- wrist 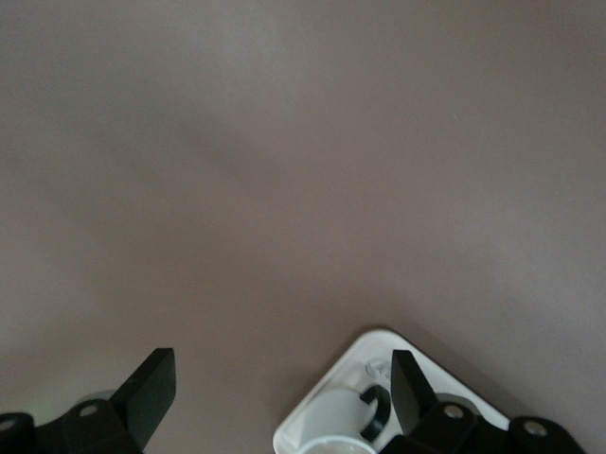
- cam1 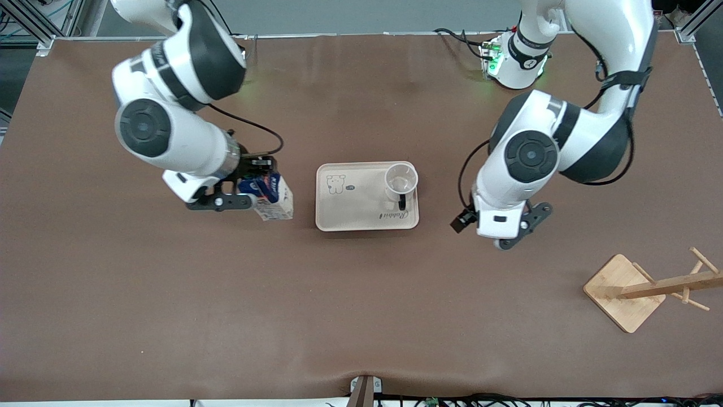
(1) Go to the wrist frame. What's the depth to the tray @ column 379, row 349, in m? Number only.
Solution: 0.412
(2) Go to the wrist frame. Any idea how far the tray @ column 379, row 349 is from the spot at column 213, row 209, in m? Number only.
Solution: 0.243
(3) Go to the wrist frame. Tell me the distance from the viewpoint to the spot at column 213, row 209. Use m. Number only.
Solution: 0.411
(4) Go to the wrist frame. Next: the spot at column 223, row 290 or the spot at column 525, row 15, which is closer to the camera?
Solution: spot at column 525, row 15
